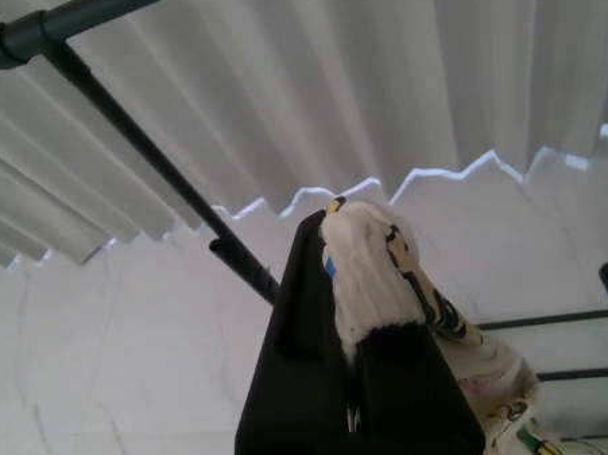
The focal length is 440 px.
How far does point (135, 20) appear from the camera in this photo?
3.317 ft

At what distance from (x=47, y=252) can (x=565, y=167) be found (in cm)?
204.7

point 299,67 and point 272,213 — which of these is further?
point 272,213

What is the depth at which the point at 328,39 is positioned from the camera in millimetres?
1054

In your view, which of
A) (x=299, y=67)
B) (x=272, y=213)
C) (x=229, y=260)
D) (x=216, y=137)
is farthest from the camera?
(x=272, y=213)

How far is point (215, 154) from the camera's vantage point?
56.23 inches

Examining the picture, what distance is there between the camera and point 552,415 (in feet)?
3.36

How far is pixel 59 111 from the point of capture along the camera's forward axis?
125.4 centimetres

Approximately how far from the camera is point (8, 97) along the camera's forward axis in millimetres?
1210

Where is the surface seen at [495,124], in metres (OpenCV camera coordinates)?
(0.564, -0.303, 1.294)

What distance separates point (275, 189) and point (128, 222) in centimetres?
63.6

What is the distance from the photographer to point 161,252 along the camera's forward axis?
5.587ft

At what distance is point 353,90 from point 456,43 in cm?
26.9

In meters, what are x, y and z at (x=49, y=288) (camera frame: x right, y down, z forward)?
(-1.080, 0.261, 1.804)

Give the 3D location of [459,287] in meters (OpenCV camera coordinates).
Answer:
(0.445, 0.174, 1.254)

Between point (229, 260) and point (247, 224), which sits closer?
point (229, 260)

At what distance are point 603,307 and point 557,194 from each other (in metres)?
0.36

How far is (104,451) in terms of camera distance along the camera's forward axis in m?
1.35

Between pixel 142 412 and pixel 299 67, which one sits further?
pixel 142 412

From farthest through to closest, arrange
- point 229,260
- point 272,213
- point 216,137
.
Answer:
1. point 272,213
2. point 216,137
3. point 229,260

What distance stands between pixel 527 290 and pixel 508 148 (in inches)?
17.16

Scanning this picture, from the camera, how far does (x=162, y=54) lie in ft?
3.59

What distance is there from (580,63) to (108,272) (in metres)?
1.72
